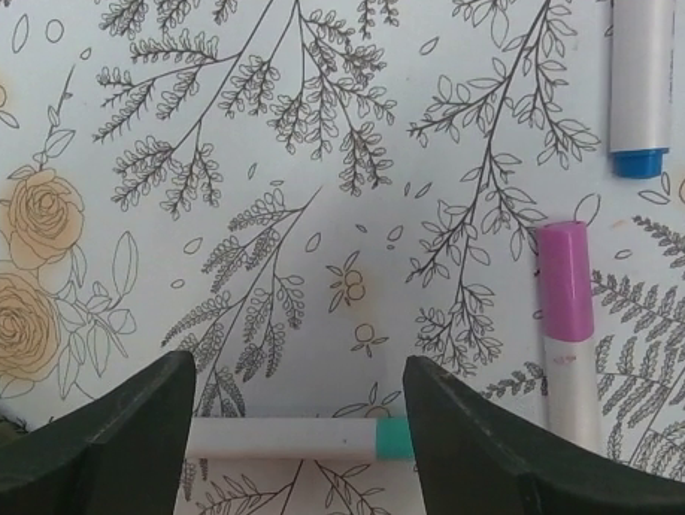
Prompt: depth of pixel (330, 430)
In mm, please.
Response: I'd estimate 176 mm.

Prompt: Distance from the purple-capped pen @ (566, 329) to the blue-tipped pen @ (640, 52)? In mm, please.
Response: I get 69 mm.

Prompt: I want to know how far the blue-tipped pen @ (640, 52) is from the camera. In mm, please.
Response: The depth is 144 mm.

Prompt: I'm trying to tell which is farther from the camera, pixel (658, 50) or pixel (281, 138).
Response: pixel (281, 138)

